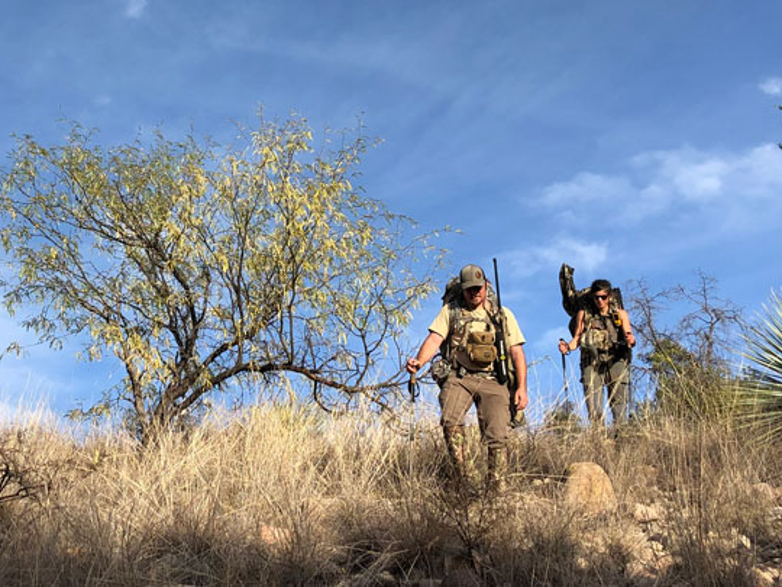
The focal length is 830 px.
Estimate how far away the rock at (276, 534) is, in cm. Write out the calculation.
Edges: (258, 535), (290, 535)
Real size ≈ 20.2 cm
Apparent size = 290 − 258 = 32 px
Distance = focal length × real size / apparent size = 830 × 20.2 / 32 = 523.9 cm
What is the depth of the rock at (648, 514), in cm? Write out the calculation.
Edges: (632, 512), (664, 514)
Real size ≈ 24.2 cm
Apparent size = √((664 − 632)² + (514 − 512)²) = 32 px
Distance = focal length × real size / apparent size = 830 × 24.2 / 32 = 627.7 cm
